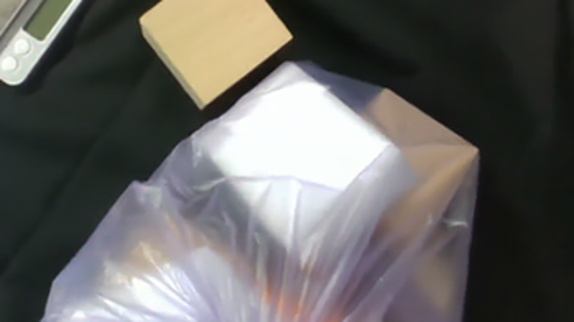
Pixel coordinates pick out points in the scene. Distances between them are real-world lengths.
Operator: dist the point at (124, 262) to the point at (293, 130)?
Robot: The distance is about 11 cm.
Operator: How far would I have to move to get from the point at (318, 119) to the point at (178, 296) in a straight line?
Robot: My estimate is 12 cm.
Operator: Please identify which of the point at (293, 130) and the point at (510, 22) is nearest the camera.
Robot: That would be the point at (293, 130).
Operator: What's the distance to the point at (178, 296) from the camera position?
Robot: Depth: 31 cm.
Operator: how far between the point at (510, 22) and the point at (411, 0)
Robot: They're about 6 cm apart.
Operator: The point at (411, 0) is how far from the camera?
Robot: Estimated at 46 cm.
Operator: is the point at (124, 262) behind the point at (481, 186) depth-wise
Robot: No.
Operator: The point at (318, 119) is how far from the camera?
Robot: 37 cm.
